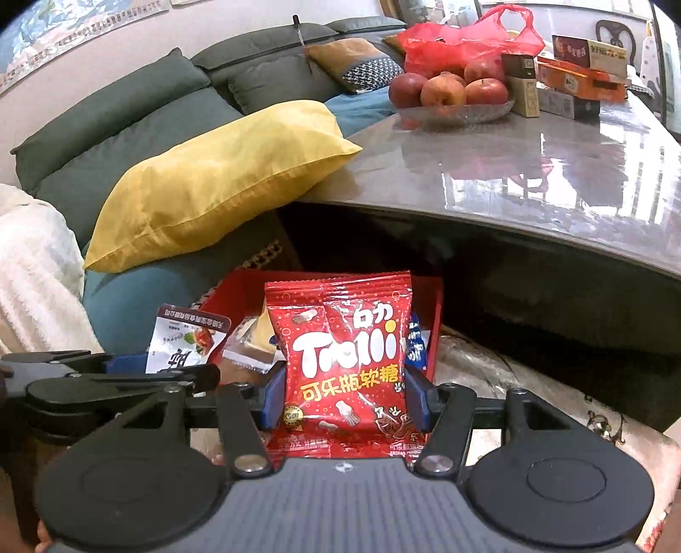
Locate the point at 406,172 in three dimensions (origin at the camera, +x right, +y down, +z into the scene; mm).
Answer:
(71, -140, 340)

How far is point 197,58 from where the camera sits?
90.9cm

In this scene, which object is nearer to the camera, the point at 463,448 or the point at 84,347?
the point at 463,448

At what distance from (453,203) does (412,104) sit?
0.322 m

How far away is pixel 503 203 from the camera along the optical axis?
24.3 cm

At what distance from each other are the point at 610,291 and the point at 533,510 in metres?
0.243

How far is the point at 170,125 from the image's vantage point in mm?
814

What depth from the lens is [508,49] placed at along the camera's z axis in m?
0.416

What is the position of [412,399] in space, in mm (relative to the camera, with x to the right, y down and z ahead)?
(25, 38, 109)

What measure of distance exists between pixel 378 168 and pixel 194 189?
227mm

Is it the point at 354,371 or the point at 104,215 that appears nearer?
the point at 354,371

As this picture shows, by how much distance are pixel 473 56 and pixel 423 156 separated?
31.6 centimetres

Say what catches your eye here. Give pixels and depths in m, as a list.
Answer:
- red glossy plastic candy bag (347, 362): 0.133 m

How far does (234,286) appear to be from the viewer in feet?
1.365

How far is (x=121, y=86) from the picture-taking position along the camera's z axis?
70.0cm

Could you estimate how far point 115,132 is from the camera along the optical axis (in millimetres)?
722

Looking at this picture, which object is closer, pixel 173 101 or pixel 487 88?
pixel 487 88

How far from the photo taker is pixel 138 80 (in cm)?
73.3
